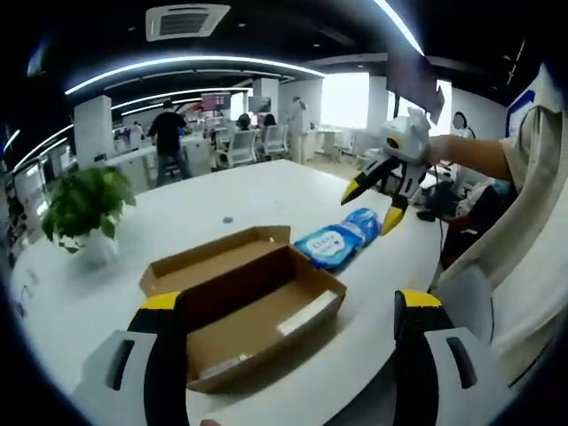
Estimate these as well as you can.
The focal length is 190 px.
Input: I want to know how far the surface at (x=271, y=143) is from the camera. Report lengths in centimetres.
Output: 324.9
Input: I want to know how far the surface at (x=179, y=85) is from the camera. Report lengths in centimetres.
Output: 444.1
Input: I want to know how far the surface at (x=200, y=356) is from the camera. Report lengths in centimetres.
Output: 22.2
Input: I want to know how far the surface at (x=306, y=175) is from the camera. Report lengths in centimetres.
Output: 106.7
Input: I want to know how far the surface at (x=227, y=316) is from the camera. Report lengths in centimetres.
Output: 30.8
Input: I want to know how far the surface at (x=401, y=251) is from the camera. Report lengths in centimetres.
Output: 48.9
